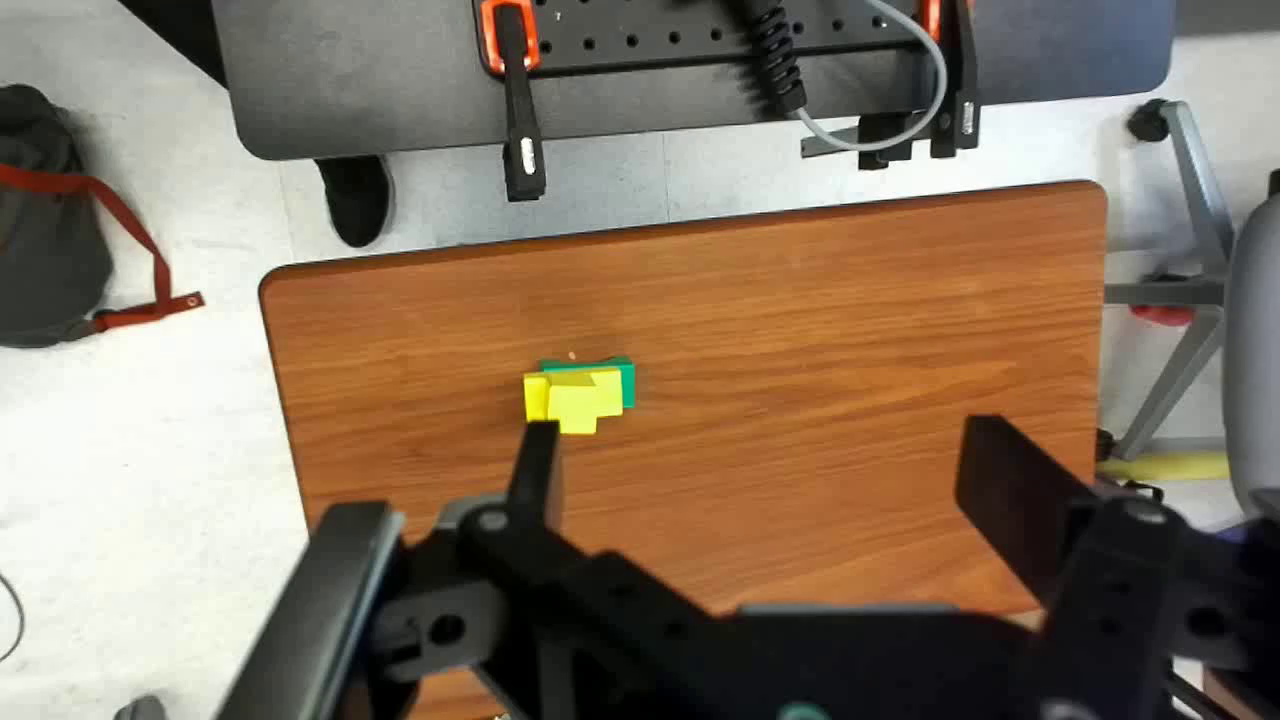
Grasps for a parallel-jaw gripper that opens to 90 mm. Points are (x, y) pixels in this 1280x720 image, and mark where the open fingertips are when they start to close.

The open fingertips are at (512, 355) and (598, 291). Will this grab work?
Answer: No

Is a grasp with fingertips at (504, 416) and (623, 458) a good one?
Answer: No

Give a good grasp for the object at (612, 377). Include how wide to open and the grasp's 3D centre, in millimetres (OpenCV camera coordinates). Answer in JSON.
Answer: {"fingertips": [[517, 372], [641, 406]], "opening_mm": 85, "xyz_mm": [-40, 18, 484]}

